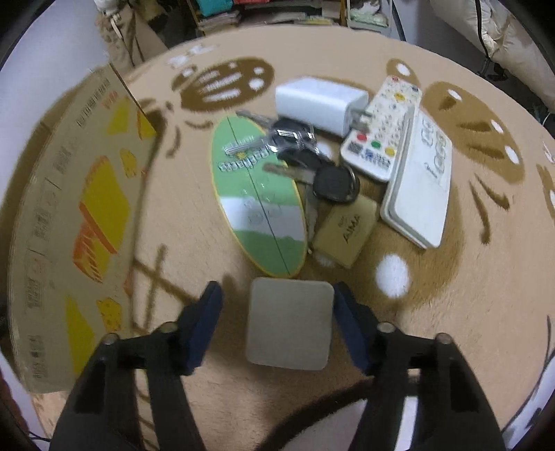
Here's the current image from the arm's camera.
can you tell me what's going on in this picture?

a black gripper is reaching around a pale square block on a tan patterned surface, with a pile of small items like keys and white plastic pieces behind it and a cardboard box on the left.

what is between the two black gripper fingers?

a pale square block with rounded corners

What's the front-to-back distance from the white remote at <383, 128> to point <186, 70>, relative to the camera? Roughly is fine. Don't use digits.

nine centimetres

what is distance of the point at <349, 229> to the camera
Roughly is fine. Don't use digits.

thirteen centimetres

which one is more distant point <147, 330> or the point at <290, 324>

point <147, 330>

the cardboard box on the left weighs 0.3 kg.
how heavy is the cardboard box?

the cardboard box weighs 0.3 kg.

